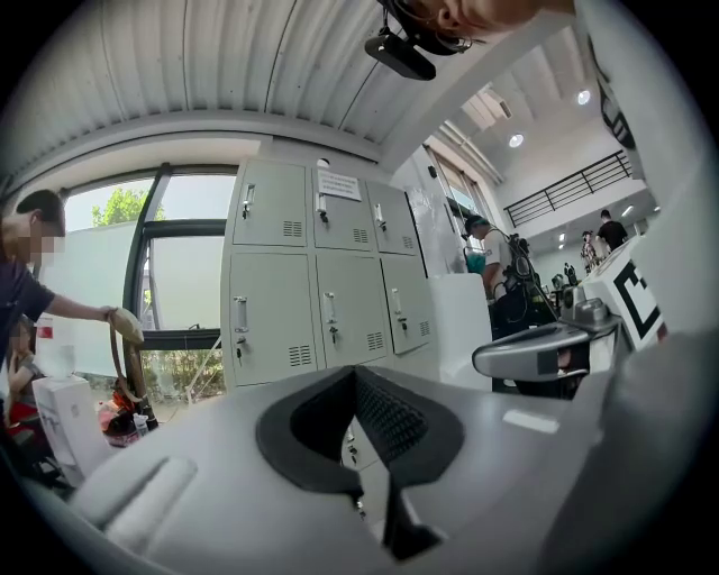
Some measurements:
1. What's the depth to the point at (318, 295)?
around 58.3 centimetres
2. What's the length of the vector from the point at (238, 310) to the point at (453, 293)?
around 99.6 centimetres
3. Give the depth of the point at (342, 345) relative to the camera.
around 58.3 centimetres
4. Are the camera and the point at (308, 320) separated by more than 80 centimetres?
no
